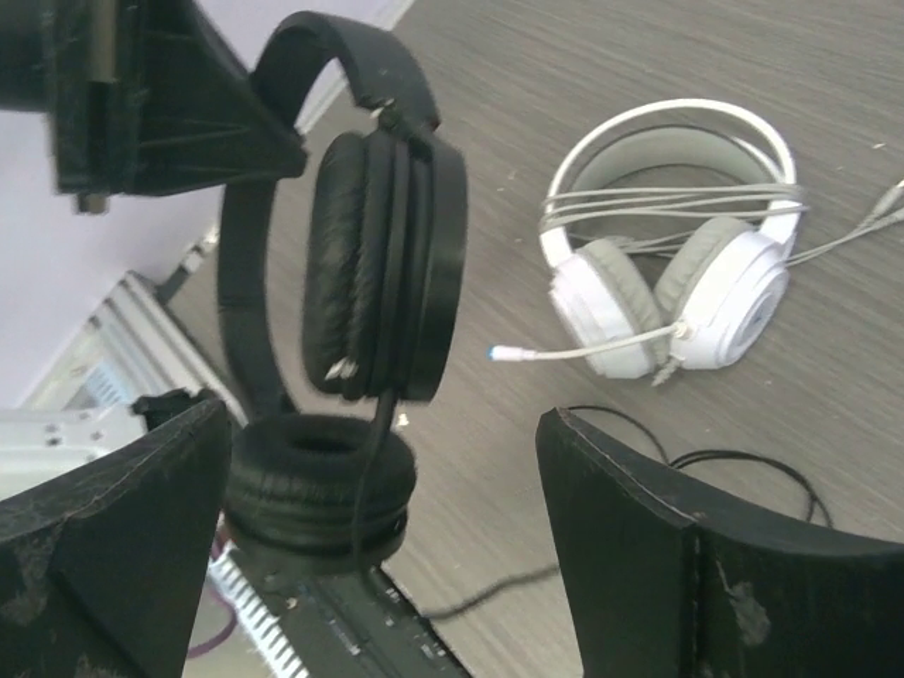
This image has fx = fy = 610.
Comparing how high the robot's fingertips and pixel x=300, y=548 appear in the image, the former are higher.
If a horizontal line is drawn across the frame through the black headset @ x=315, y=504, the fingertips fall above it.
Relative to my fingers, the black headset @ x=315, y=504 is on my left.
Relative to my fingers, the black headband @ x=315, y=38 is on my left.
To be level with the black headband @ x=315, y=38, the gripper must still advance 11.8 cm.
